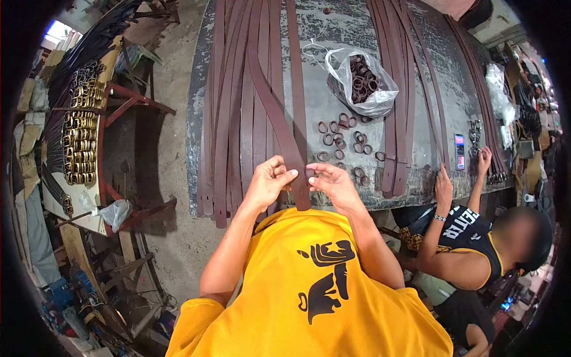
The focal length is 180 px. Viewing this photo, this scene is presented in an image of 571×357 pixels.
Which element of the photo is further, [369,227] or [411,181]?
[411,181]

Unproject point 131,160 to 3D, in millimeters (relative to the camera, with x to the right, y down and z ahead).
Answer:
(-1414, -191, 1187)

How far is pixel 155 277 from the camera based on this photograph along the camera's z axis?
3.992ft

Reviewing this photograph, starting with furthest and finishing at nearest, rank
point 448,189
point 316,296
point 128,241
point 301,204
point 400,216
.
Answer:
point 128,241 > point 400,216 > point 448,189 > point 301,204 > point 316,296

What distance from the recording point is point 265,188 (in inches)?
12.98

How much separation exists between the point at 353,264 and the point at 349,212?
0.365ft

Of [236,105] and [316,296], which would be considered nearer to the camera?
[316,296]

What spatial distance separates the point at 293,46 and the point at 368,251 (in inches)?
24.34

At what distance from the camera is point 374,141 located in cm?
52.3

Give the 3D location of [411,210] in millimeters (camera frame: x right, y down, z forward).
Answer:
(521, 122, 646)

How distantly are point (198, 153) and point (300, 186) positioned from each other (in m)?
0.337

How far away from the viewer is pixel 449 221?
496 millimetres

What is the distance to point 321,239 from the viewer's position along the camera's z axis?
347 mm

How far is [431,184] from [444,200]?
0.314 feet

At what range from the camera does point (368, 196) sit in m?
0.535

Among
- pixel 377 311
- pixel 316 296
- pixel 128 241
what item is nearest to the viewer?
pixel 377 311

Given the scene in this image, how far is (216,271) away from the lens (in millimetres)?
306

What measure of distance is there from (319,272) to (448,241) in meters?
0.541

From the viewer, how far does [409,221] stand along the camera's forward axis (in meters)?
0.650

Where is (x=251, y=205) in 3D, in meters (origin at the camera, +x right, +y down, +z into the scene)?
(-0.067, 0.043, 0.321)

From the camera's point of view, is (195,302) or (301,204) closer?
(195,302)

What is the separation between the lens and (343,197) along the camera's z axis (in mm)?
336

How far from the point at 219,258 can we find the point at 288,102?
446mm
